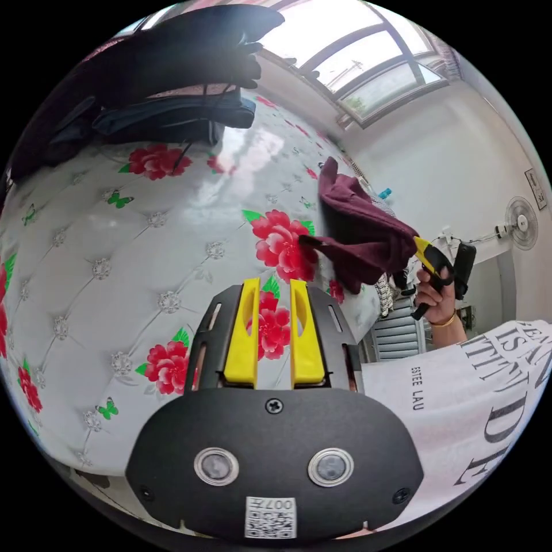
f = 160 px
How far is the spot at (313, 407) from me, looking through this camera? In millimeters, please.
Somewhere near 45 mm.
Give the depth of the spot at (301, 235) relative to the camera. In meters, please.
0.397 m, roughly.
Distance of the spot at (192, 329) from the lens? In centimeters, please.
Maybe 20.8 cm.
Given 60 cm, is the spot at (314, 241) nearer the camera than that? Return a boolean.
true
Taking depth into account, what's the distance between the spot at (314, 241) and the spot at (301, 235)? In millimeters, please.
Around 46 mm.
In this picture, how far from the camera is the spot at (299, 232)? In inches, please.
Close to 16.4 in.
